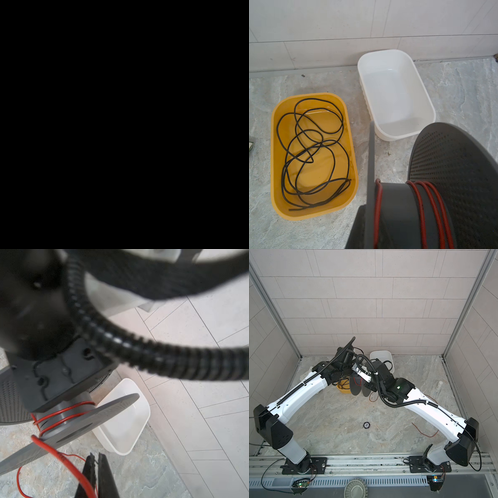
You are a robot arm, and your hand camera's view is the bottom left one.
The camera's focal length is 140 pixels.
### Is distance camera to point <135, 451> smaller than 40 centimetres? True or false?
False

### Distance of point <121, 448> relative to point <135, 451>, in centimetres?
They're about 10.5 centimetres apart.

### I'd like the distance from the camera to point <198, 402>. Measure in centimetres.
About 52.8 centimetres from the camera.

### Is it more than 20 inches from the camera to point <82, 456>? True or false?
False

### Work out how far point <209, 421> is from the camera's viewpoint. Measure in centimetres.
About 52.9 centimetres from the camera.

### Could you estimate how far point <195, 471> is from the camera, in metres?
0.614 metres from the camera.

